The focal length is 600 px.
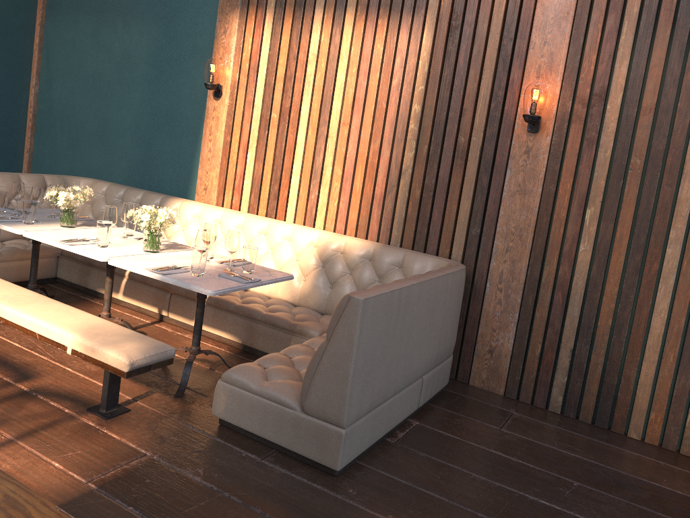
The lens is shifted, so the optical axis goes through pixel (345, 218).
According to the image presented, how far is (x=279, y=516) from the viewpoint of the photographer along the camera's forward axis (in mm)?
2395

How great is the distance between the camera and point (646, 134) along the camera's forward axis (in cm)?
361

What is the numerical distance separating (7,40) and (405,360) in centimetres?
559

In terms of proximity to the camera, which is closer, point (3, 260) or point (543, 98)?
point (543, 98)

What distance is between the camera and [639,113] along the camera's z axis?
12.1 feet

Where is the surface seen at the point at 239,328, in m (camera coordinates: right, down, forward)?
(-0.74, 0.77, 4.17)

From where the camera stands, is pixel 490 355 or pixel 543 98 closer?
pixel 543 98

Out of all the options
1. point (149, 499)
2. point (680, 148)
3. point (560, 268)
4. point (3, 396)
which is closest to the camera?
point (149, 499)

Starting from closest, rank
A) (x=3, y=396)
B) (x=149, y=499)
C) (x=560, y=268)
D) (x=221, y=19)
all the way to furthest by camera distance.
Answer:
(x=149, y=499), (x=3, y=396), (x=560, y=268), (x=221, y=19)

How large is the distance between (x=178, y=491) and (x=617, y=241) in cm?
286

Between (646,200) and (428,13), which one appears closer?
(646,200)

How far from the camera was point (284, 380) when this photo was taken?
2.97 meters

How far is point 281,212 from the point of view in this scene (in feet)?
16.2

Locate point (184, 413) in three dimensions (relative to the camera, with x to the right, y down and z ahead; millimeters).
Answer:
(-846, 1026, 3138)

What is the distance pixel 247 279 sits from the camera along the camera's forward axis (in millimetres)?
3389

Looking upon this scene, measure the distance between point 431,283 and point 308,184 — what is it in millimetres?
1766

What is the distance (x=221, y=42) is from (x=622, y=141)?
3.37 meters

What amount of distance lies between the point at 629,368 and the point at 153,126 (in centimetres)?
451

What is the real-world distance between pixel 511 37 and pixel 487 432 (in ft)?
8.28

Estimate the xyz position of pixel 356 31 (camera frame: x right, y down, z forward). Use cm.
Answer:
(9, -143, 456)

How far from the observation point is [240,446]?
289 cm

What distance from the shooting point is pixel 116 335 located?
9.86 feet

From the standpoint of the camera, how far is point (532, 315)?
4.00 meters
